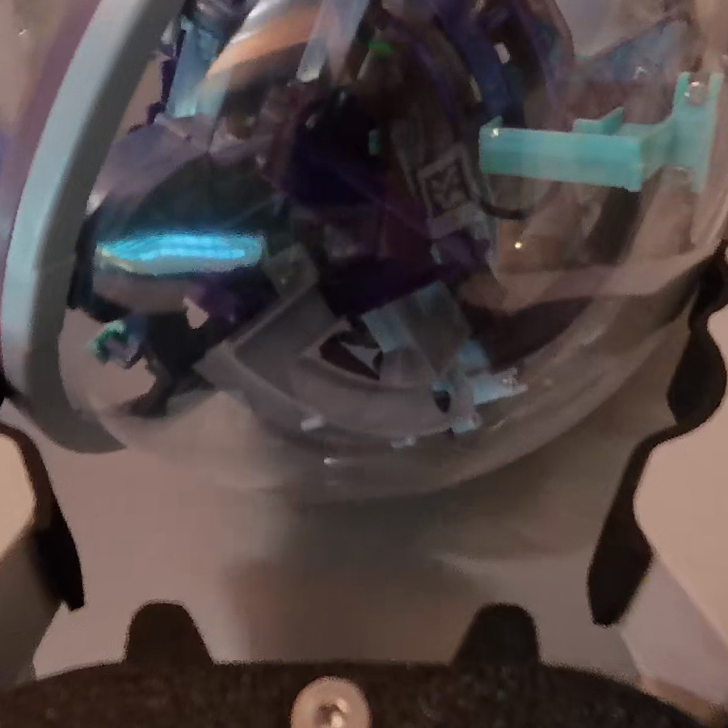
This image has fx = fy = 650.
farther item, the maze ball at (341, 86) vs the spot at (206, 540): the spot at (206, 540)
